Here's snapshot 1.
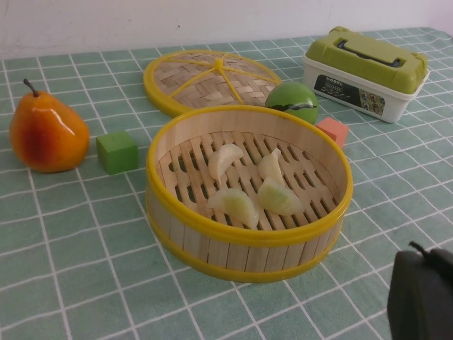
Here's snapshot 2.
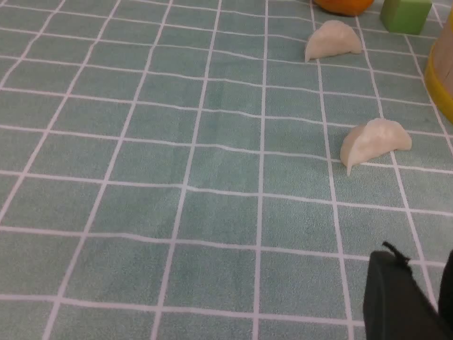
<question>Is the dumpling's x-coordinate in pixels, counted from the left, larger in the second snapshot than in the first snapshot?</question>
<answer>Yes</answer>
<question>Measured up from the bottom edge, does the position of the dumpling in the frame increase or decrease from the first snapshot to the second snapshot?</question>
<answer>Increase</answer>
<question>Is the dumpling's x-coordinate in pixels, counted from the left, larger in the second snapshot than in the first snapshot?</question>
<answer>Yes</answer>
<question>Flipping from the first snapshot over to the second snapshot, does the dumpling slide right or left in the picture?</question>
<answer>Right</answer>
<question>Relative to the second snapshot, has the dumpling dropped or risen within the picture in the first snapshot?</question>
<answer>Dropped</answer>
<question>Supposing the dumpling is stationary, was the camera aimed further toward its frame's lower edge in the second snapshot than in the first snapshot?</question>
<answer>Yes</answer>
